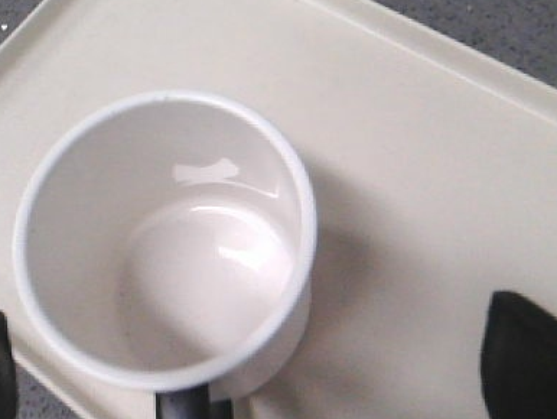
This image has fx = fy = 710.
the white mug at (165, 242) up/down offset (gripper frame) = down: 0.070 m
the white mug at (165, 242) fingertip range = 0.195 m
